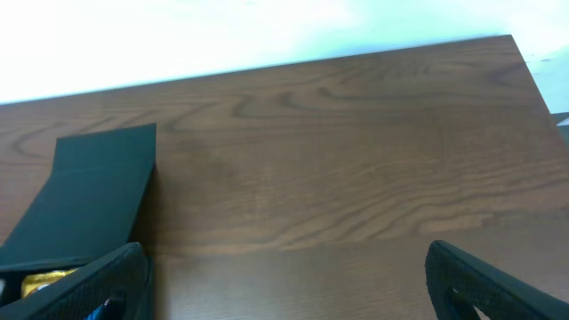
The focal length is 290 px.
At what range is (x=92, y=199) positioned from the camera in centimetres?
48.3

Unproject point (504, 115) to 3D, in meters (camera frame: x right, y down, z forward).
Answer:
(0.394, -0.077, 0.506)

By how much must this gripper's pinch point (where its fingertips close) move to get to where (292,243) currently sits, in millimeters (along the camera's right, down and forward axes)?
(17, 101, 367)

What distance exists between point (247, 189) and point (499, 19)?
1.875 feet

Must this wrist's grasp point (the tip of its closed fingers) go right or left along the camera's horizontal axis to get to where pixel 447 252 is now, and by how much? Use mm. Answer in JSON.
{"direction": "right", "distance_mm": 48}

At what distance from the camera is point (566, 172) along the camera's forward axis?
46.3 centimetres

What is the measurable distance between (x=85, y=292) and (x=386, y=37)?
614 millimetres

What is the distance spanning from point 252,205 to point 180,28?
0.34 m

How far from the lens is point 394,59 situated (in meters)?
0.56

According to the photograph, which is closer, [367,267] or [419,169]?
[367,267]

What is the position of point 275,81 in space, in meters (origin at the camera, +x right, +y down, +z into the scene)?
(-0.013, -0.152, 0.570)

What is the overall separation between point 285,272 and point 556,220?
423 mm

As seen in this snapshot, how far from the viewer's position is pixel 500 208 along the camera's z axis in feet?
1.48

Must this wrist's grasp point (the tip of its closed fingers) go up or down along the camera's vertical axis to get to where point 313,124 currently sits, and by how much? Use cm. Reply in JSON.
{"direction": "up", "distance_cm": 9.8}

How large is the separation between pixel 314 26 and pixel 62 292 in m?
0.55

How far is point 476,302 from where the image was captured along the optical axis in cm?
6.8

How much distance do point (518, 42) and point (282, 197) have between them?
0.59 m

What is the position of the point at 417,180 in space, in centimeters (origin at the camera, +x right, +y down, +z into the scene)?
(22.6, 3.7, 47.9)

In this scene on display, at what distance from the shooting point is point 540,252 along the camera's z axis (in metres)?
0.43

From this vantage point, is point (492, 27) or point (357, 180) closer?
point (357, 180)

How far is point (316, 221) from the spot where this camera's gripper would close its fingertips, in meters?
0.39

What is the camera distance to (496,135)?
1.621ft

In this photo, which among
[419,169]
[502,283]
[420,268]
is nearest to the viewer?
[502,283]

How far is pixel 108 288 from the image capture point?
7.9 centimetres

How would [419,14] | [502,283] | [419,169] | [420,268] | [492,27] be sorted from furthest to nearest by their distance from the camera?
[492,27]
[419,14]
[419,169]
[420,268]
[502,283]

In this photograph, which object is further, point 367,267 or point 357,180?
point 357,180

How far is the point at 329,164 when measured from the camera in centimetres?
50.2
